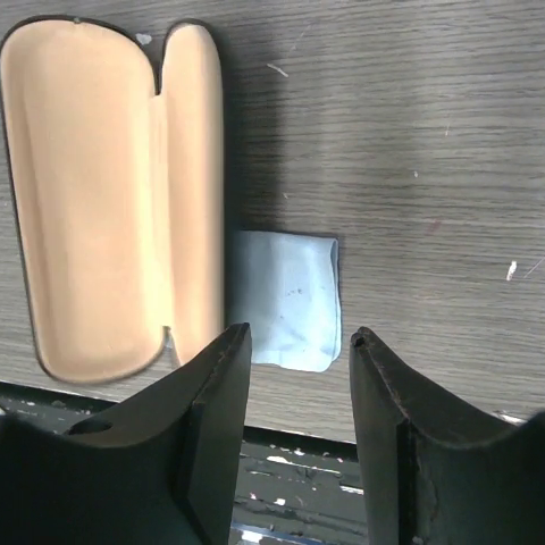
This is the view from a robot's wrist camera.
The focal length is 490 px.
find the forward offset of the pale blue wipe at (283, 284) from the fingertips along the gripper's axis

6.3cm

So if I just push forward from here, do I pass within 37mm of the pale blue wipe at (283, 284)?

no

